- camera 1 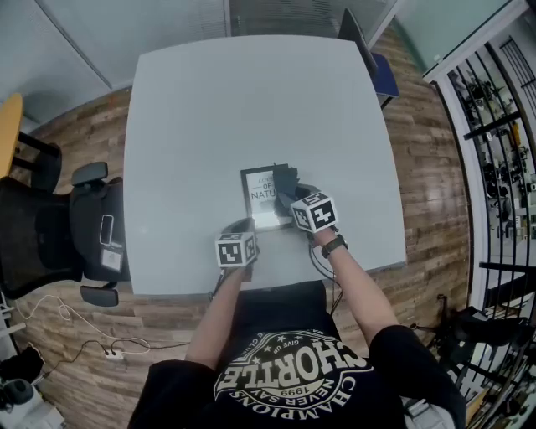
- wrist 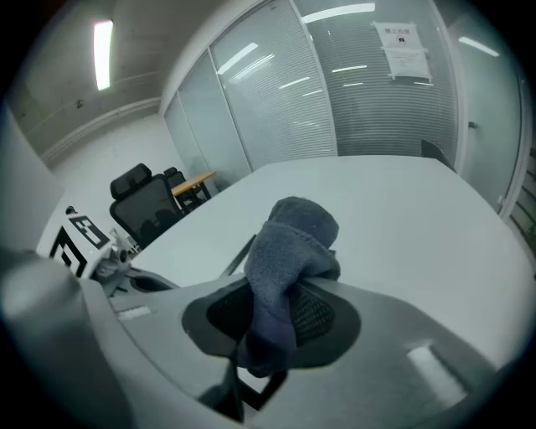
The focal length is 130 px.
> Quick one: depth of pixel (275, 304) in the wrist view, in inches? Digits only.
2.9
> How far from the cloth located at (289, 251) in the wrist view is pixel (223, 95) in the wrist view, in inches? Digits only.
74.9
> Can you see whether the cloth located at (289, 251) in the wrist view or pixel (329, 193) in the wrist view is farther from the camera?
pixel (329, 193) in the wrist view
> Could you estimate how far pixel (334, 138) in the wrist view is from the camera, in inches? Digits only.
36.9
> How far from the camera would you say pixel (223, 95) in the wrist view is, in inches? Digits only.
47.0
